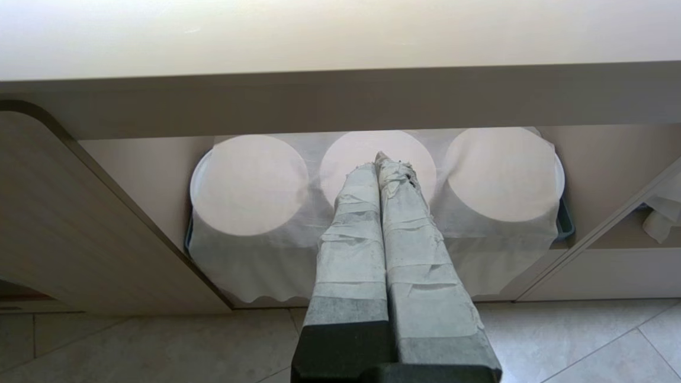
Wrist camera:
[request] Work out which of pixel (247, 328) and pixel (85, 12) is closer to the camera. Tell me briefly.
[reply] That would be pixel (85, 12).
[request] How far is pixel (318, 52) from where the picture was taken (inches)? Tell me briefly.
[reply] Its depth is about 14.9 inches.
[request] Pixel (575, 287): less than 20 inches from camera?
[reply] no
